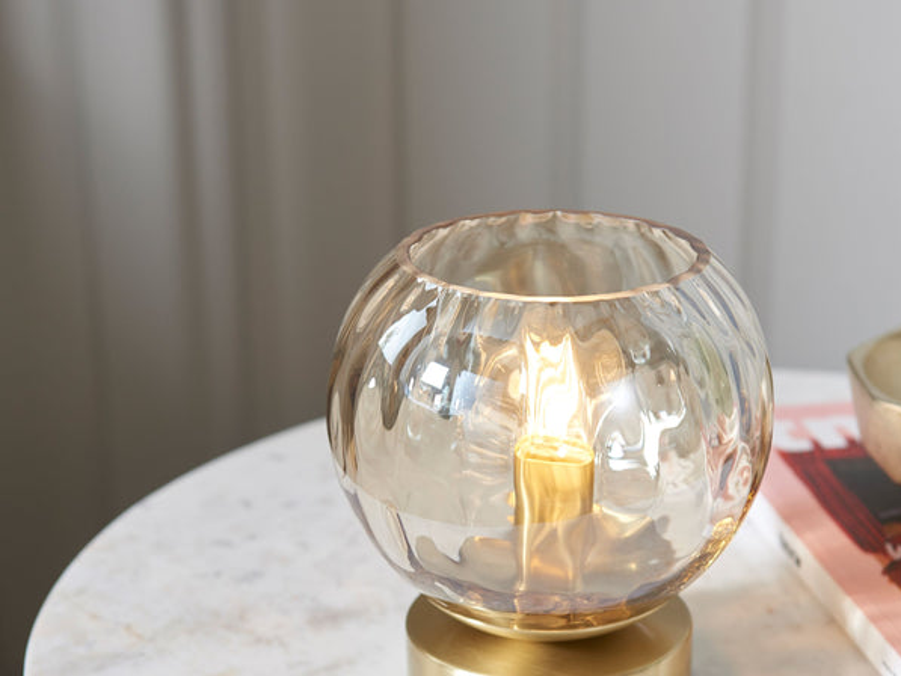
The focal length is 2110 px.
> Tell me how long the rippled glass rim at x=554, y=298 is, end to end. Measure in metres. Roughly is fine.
I'd put the rippled glass rim at x=554, y=298 at 0.12 m.
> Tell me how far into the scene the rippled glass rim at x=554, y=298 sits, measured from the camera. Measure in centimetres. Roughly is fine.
The depth is 72 cm.
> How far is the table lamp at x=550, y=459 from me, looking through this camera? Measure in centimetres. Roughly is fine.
About 76 cm.
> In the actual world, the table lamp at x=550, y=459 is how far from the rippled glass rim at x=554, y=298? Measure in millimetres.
That's roughly 64 mm.
